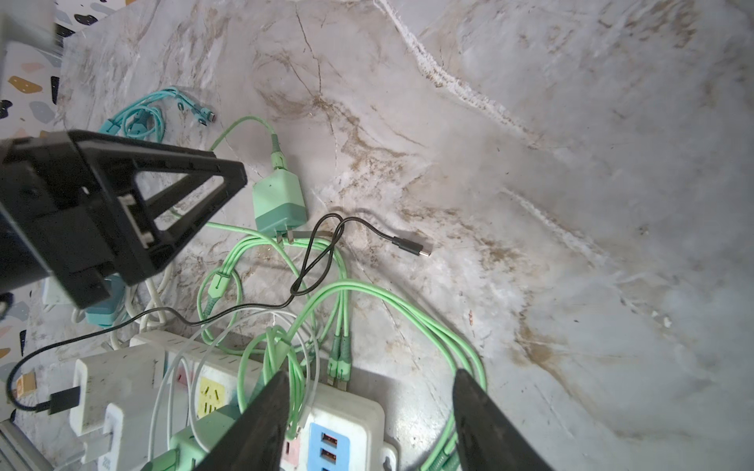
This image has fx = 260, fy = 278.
Robot self-check: advance 0.08 m in gripper direction; still short of the white power strip located at (339, 440)?
a. No b. Yes
Answer: a
how much to nudge the hand left or right for the white power strip located at (339, 440)
a. 0.02 m to the right b. 0.02 m to the left
Answer: b
